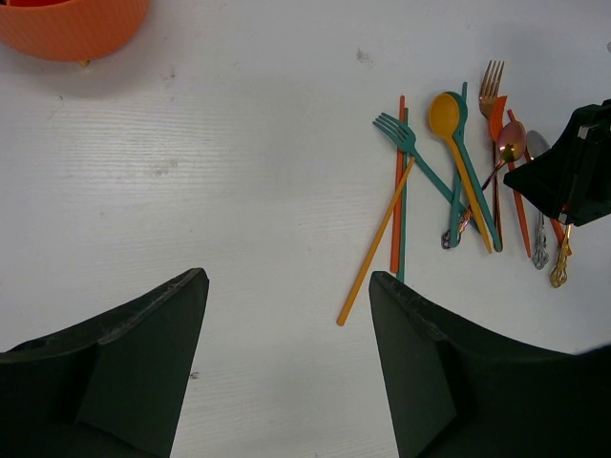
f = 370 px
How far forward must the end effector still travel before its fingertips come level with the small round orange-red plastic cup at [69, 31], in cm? It's 19.7 centimetres.
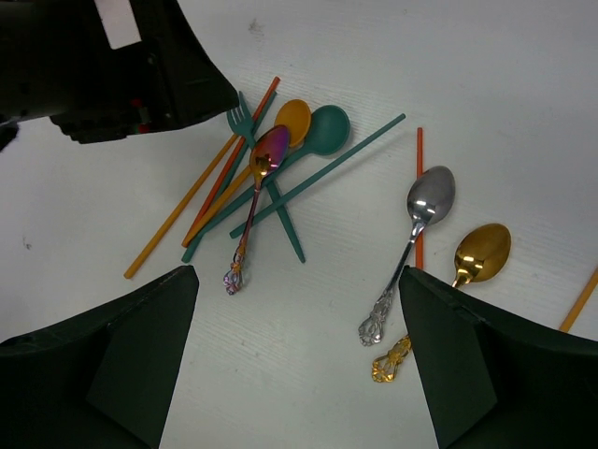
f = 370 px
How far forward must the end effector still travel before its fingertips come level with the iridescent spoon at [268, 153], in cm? It's 17.8 centimetres.
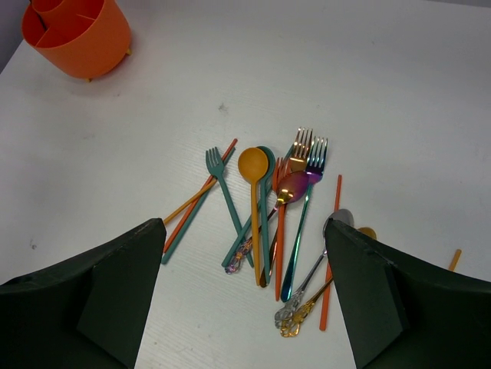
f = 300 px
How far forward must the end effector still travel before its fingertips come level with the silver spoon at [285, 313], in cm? It's 3.5 centimetres.
